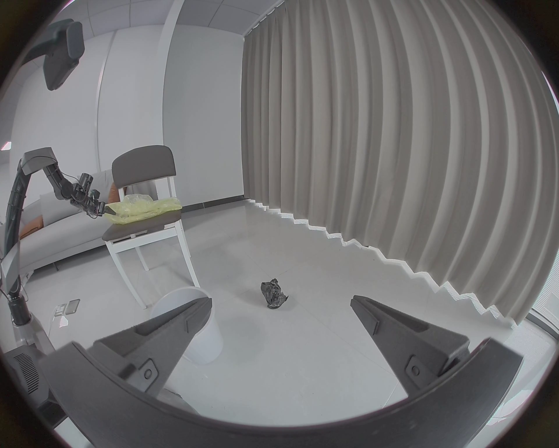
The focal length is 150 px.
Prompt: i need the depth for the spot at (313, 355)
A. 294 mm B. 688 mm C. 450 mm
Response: C. 450 mm

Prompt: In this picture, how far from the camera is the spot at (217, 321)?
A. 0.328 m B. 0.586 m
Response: B. 0.586 m

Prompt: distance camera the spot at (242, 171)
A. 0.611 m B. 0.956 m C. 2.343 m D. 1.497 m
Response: C. 2.343 m

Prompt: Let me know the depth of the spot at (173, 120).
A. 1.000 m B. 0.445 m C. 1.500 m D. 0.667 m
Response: C. 1.500 m

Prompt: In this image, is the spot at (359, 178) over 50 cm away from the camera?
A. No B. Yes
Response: B. Yes

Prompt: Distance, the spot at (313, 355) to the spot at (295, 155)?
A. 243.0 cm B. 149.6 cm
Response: B. 149.6 cm

